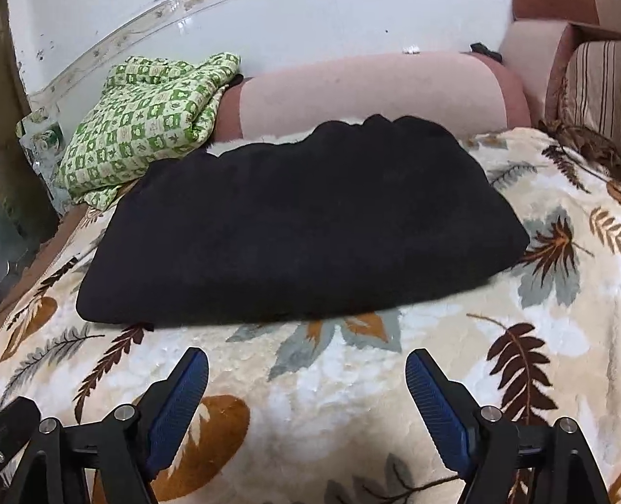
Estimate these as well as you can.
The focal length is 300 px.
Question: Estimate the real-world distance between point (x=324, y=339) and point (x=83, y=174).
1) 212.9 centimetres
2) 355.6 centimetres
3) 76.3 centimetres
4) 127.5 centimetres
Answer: 3

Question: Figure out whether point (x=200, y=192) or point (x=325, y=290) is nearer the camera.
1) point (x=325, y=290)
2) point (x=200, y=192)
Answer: 1

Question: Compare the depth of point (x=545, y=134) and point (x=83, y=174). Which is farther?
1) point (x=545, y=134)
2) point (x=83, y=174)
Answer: 2

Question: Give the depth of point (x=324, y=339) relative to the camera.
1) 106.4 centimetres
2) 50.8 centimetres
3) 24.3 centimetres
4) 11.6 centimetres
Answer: 3

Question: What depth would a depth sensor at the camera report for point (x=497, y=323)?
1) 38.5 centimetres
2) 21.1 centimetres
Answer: 2

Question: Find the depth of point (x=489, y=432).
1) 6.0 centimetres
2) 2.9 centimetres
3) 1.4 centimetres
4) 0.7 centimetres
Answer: 1

